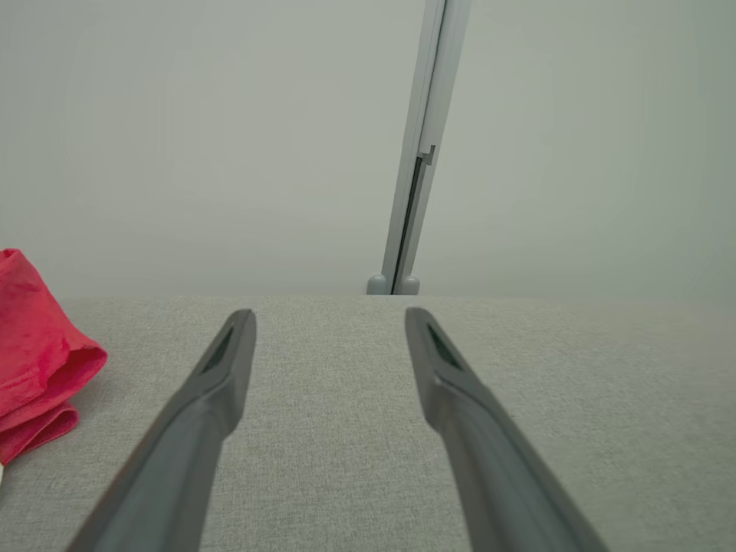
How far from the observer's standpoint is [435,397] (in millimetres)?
82

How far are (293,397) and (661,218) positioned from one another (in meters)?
0.921

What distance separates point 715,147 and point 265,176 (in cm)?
89.5

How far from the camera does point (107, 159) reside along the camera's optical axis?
1.926 feet

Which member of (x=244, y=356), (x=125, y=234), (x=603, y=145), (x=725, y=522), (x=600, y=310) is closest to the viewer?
(x=244, y=356)

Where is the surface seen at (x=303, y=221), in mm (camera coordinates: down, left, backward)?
(-101, 122, -705)

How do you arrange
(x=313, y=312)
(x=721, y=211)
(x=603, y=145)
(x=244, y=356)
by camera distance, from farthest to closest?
(x=721, y=211) > (x=603, y=145) > (x=313, y=312) > (x=244, y=356)

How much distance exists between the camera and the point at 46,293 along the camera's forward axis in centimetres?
24.1

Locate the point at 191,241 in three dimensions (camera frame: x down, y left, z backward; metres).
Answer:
(-0.064, 0.327, -0.679)

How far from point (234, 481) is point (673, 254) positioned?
3.471 feet

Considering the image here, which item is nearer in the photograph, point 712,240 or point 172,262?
point 172,262

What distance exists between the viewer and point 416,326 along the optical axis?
0.097 m

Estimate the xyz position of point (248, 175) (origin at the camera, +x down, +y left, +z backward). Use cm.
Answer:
(-17.3, 20.8, -64.7)

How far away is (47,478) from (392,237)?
64.6 cm

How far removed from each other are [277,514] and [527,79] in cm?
73.5

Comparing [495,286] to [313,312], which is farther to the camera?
[495,286]

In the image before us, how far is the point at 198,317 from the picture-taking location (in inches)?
14.44

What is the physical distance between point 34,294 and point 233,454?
173mm

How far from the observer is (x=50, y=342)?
22.4 cm

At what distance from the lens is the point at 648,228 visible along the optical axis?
0.855 meters

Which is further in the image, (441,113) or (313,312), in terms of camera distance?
(441,113)

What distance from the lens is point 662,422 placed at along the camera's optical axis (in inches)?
11.80

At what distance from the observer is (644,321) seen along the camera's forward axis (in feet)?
1.561
